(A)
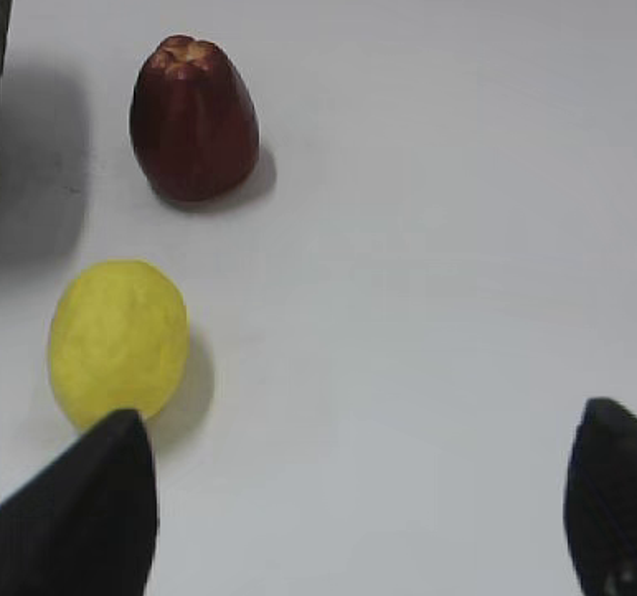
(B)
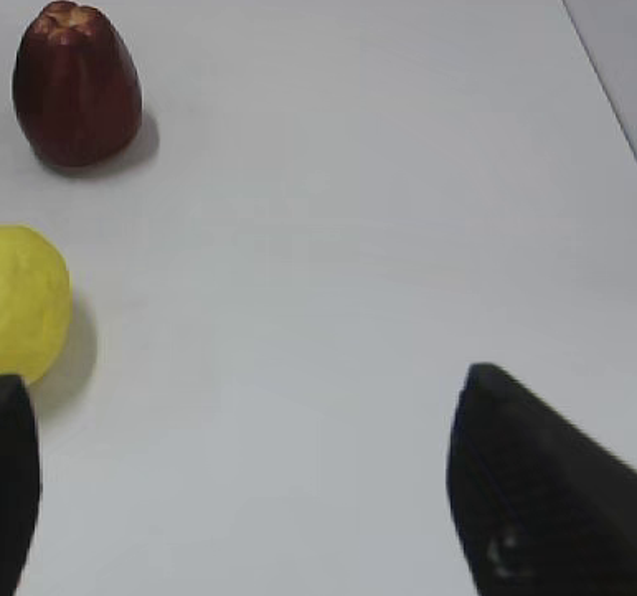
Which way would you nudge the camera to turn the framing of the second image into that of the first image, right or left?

left

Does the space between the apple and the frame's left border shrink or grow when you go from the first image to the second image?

shrink

